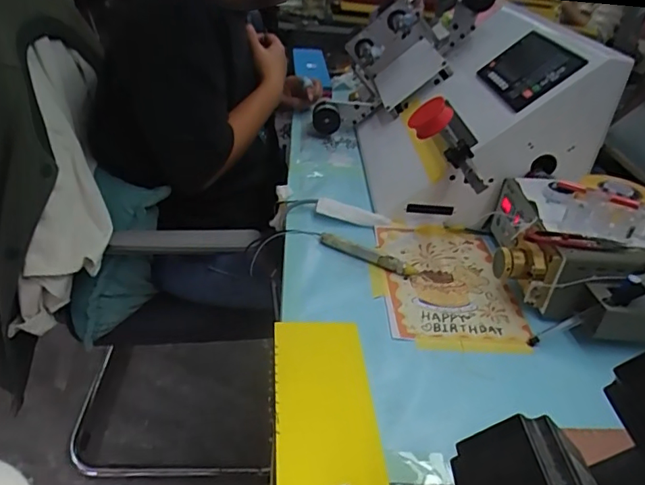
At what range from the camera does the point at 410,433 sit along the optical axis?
427 millimetres

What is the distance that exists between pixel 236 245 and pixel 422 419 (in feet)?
1.555

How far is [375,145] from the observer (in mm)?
894

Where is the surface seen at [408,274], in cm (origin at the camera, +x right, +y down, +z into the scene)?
(10.2, 3.7, 61.5)

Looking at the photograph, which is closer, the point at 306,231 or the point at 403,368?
the point at 403,368

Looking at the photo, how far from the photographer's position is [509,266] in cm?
56.0

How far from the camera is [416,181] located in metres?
0.709

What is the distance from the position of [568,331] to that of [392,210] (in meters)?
0.281

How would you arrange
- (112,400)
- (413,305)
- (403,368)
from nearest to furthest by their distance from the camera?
(403,368), (413,305), (112,400)

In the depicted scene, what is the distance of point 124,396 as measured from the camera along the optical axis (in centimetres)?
124.2

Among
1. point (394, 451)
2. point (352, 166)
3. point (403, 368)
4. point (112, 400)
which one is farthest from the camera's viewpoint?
point (112, 400)

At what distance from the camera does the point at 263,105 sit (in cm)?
89.6

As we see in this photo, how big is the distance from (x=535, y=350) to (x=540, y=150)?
0.280m

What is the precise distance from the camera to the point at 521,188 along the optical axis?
2.119 feet

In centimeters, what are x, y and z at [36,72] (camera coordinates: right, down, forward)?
(-42.8, -25.4, 77.4)

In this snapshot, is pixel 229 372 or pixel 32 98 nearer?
pixel 32 98

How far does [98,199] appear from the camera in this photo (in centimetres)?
79.3

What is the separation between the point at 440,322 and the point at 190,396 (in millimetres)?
920

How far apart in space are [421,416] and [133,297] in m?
0.621

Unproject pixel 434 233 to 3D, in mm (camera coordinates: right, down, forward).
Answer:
(150, -12, 701)

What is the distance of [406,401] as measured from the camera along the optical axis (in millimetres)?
455

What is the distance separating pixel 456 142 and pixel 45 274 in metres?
0.625

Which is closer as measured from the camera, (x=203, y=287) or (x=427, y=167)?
(x=427, y=167)
